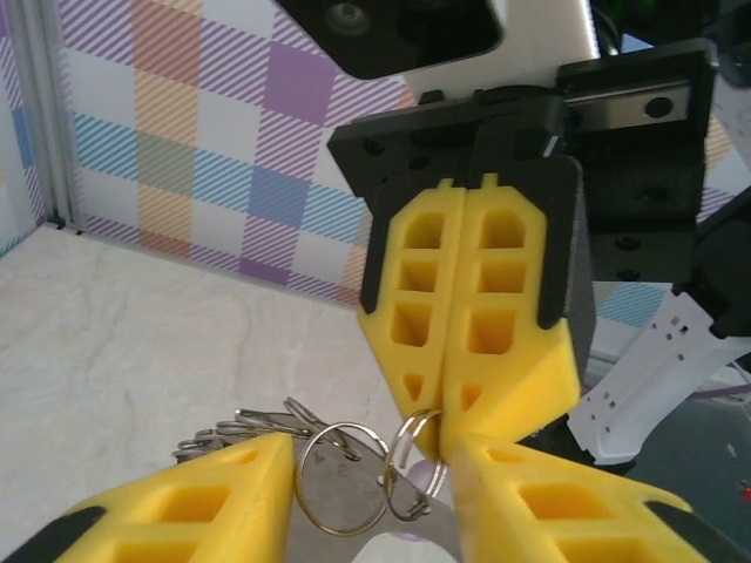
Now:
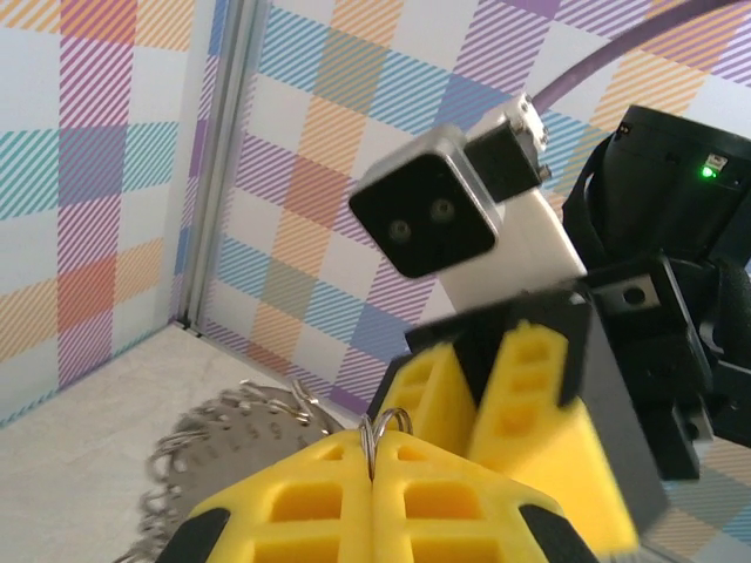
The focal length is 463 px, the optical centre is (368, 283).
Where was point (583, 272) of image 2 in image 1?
moved
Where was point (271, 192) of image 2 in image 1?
[113, 50]
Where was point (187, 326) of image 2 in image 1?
[61, 225]
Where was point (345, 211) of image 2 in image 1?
[208, 63]
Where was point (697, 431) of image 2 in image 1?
moved
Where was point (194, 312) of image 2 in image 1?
[65, 209]
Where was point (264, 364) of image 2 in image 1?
[162, 250]
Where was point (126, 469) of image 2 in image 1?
[32, 380]
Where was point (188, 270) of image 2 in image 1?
[40, 160]
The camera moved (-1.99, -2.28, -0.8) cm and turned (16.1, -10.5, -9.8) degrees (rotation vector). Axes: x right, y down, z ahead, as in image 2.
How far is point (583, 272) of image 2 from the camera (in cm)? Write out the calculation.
In image 1: it moved, so can't triangulate
Depth ≈ 16.4 cm
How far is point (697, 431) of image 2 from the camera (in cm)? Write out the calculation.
In image 1: it moved, so can't triangulate
Depth ≈ 14.5 cm
